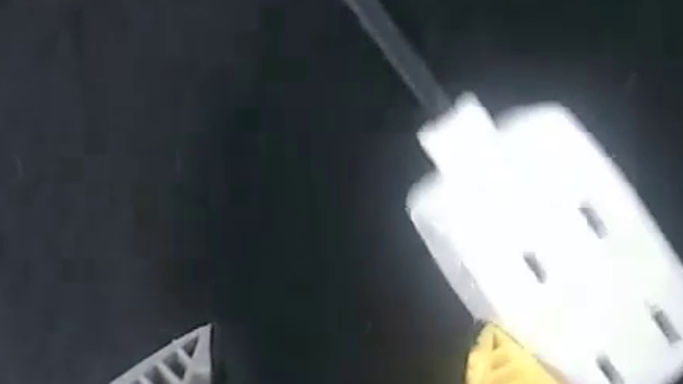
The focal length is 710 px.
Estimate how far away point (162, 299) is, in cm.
13.8
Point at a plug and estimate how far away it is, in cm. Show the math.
Position in the image: (542, 238)
Endpoints: (475, 315), (633, 190)
Apparent size = sqrt((633 - 475)^2 + (315 - 190)^2) = 201 px
Actual size ≈ 3.5 cm
Distance from the camera = focal length * actual size / apparent size = 710 * 3.5 / 201 = 12.4 cm
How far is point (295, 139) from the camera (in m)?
0.135
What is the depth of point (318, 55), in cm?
13.3
